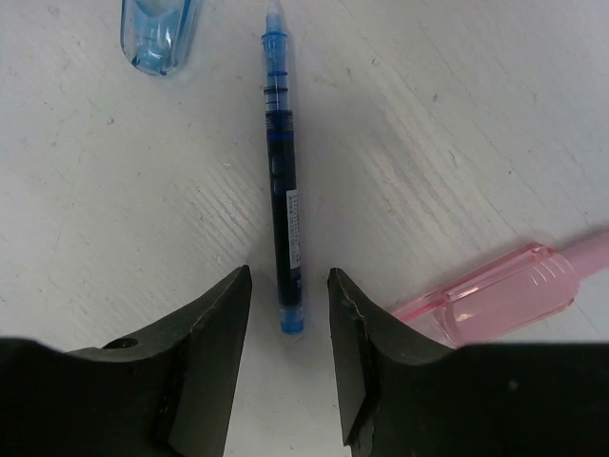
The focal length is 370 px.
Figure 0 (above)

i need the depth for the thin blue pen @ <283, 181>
approx. 13.4cm
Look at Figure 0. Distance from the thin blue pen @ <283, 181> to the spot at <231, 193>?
approx. 2.3cm
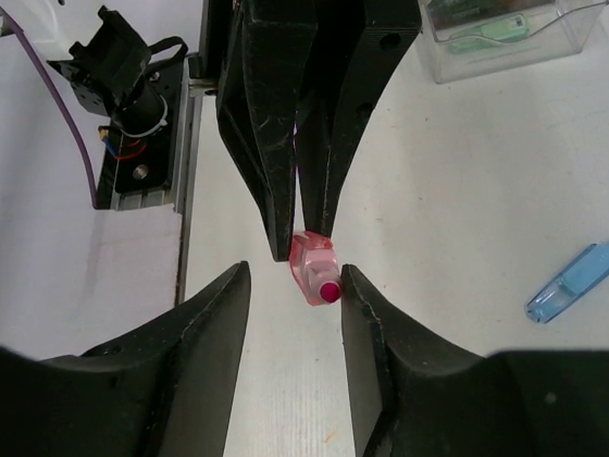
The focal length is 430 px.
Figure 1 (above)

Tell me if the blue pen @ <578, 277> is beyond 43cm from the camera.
no
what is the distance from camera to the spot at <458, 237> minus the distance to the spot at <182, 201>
approx. -9.2cm
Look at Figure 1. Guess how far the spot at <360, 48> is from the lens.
approx. 14.5cm
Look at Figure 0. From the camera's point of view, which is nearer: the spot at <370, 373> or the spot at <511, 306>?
the spot at <370, 373>
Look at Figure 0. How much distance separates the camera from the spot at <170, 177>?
approx. 14.4cm
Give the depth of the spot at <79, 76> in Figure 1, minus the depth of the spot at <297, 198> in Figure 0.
27.7cm
